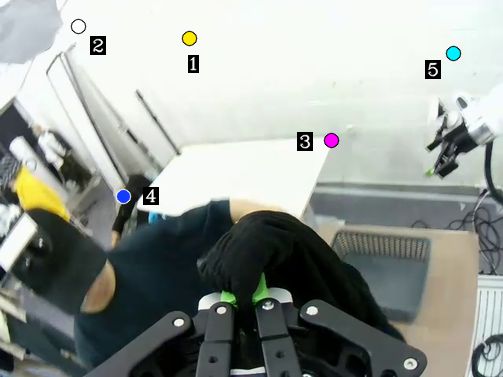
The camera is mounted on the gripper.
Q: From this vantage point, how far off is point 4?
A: 9.8 feet
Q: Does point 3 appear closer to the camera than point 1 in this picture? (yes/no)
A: Yes
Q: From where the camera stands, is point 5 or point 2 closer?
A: Point 5
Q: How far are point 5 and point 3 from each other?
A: 2.8 feet
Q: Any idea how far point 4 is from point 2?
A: 6.4 feet
